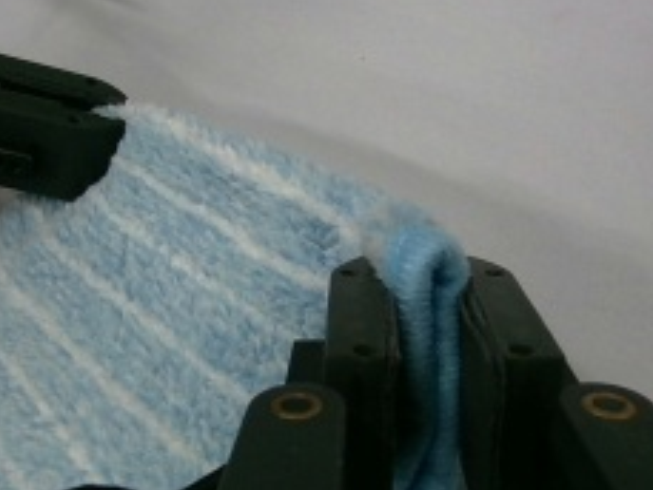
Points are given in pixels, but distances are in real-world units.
- how far the spot at (181, 246) from the spot at (118, 229)
Use a full sentence.
- A string stretched from the spot at (181, 246) to the spot at (118, 229) would measure 0.8 inches.
- Which is farther away in this picture, the spot at (27, 155) or the spot at (605, 334)? Use a full sentence.
- Between the spot at (27, 155) and the spot at (605, 334), the more distant from the lens is the spot at (27, 155).
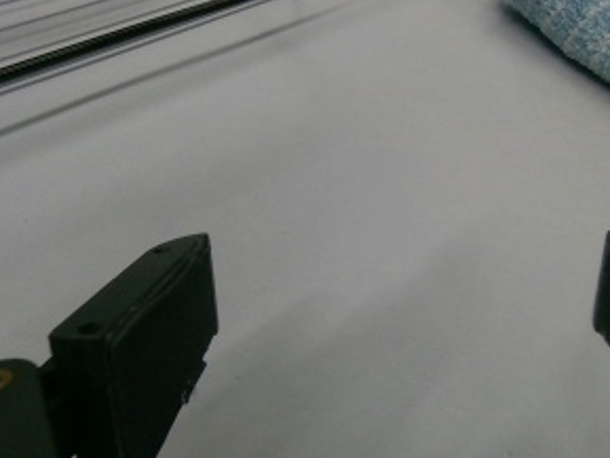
- how far the spot at (437, 389) from the spot at (376, 193)
Use a full sentence.
- A string stretched from the spot at (437, 389) to the spot at (376, 193) would measure 2.7 inches.
- Which is farther away in this picture, the spot at (235, 96) or the spot at (292, 229)? Use a full sentence.
- Between the spot at (235, 96) and the spot at (292, 229), the more distant from the lens is the spot at (235, 96).
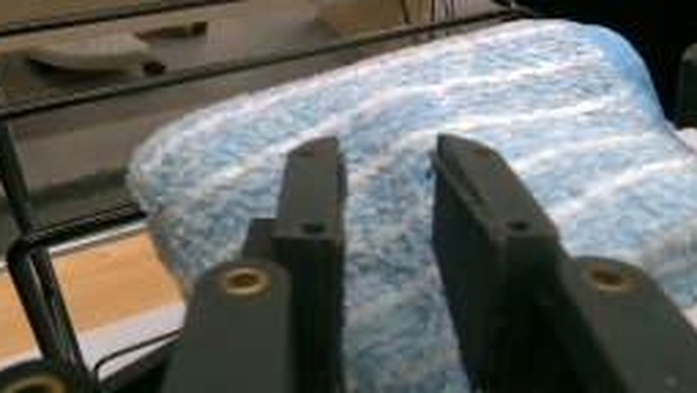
- how far the spot at (323, 36) from the spot at (528, 252)
Use a full sentence.
- A string stretched from the spot at (323, 36) to the spot at (528, 252) would measure 85.5 inches.
- Which is farther away in this picture, the spot at (528, 252) or the spot at (102, 255)? Use a full sentence.
- Between the spot at (528, 252) and the spot at (102, 255), the more distant from the lens is the spot at (102, 255).
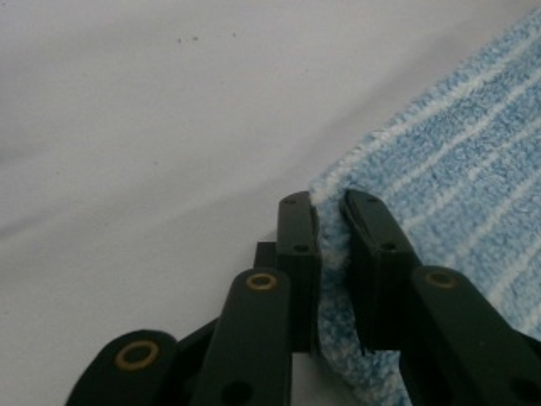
- how far the spot at (323, 127) from the spot at (421, 364)
Use a full sentence.
- A string stretched from the spot at (323, 127) to the spot at (421, 364) would measure 3.6 inches.
- Which is farther away in this picture, the spot at (97, 327) or the spot at (421, 364)? Use a full sentence.
- Between the spot at (97, 327) and the spot at (421, 364), the more distant from the lens is the spot at (97, 327).
